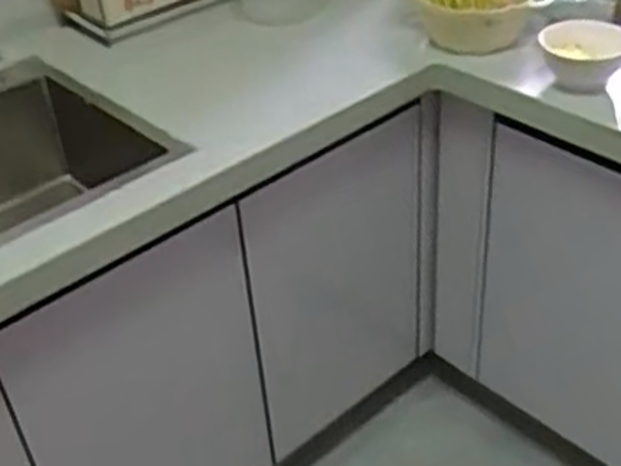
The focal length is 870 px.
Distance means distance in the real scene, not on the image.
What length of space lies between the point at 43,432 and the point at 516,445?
88.1cm

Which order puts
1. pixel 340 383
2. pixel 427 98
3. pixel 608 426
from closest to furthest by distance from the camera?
1. pixel 427 98
2. pixel 608 426
3. pixel 340 383

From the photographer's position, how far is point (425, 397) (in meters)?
1.796

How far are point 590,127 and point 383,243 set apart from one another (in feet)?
1.463

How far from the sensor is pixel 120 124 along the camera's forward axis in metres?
1.329

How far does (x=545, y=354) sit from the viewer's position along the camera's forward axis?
1.624 metres

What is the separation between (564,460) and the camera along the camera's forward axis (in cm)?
164.7

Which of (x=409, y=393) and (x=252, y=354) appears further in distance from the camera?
(x=409, y=393)

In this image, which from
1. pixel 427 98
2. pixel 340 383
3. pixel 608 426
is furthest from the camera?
pixel 340 383

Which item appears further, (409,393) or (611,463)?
(409,393)

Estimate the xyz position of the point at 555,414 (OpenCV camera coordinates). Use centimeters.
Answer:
(46.5, 34.4, 163.8)

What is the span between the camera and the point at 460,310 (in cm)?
170.9

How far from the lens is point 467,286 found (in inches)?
66.08

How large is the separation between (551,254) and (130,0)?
82.5 cm

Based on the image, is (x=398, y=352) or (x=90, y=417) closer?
(x=90, y=417)

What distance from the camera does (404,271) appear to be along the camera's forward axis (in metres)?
1.639

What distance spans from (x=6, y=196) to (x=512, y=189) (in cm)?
83.3

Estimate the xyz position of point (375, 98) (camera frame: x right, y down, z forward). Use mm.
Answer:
(100, -205, 1329)

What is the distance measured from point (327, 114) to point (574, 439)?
79.6 centimetres

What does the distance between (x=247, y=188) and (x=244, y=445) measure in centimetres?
55.6

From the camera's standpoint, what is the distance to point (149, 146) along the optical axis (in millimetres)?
1218

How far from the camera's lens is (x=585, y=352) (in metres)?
1.565

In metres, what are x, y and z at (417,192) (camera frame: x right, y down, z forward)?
(0.194, -0.073, 1.576)
